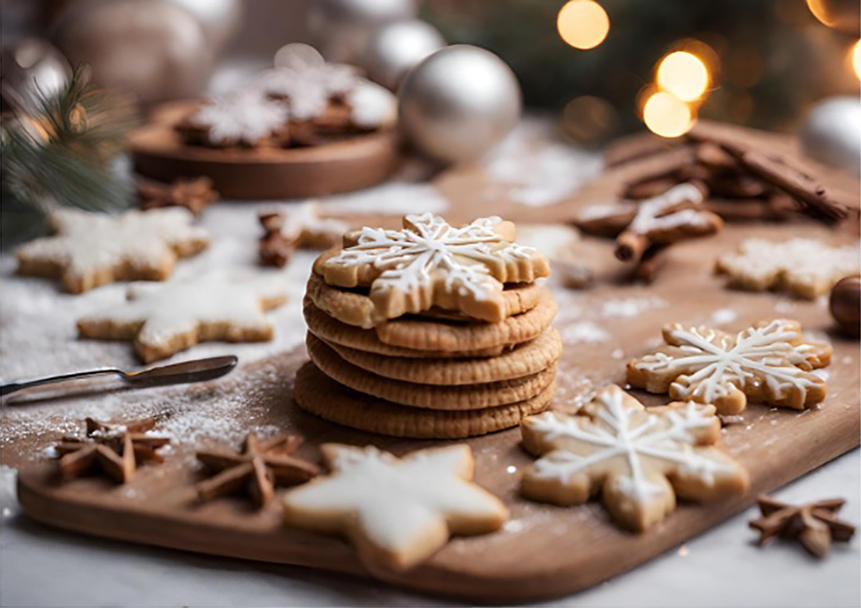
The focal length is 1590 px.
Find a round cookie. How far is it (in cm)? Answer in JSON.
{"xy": [404, 419], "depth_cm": 45.1}
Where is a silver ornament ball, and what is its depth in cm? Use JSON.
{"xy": [459, 103], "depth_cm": 70.3}
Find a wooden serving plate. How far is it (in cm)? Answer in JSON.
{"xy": [263, 161], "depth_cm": 67.7}
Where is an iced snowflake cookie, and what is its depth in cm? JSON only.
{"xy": [435, 265], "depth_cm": 45.1}
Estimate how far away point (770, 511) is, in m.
0.426
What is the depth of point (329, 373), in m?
0.460
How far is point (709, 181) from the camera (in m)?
0.652
